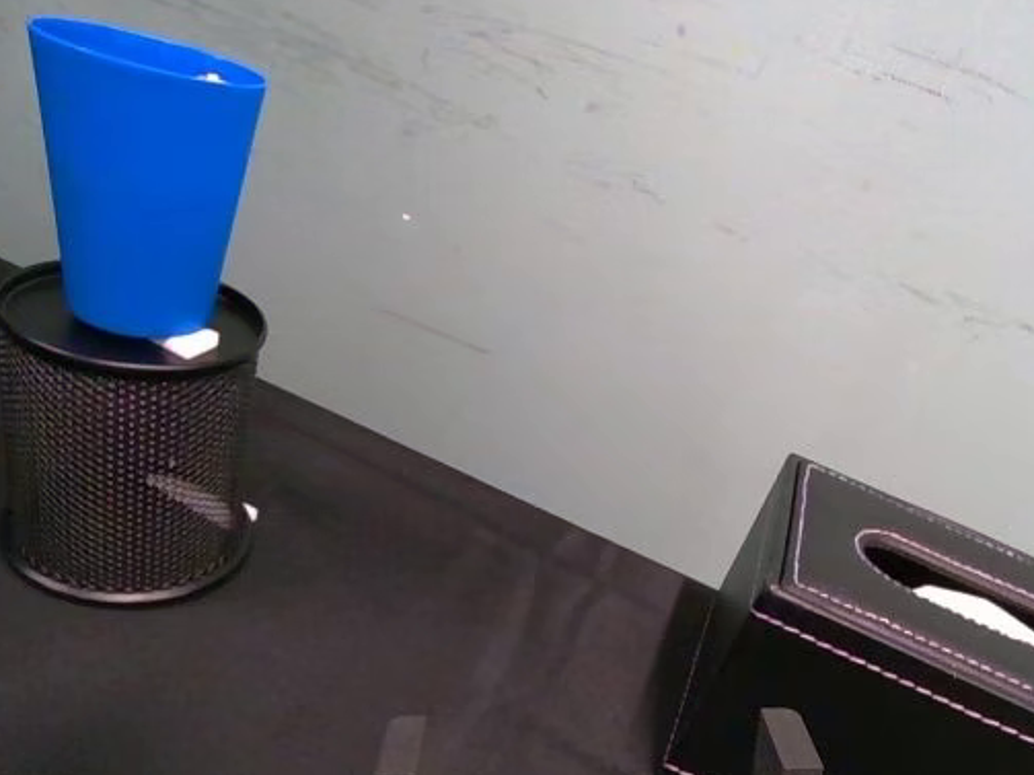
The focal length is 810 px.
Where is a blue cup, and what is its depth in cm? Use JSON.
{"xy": [149, 116], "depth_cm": 21.6}
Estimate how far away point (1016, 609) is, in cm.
31.5
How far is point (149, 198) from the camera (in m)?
0.230
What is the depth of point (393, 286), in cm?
75.4
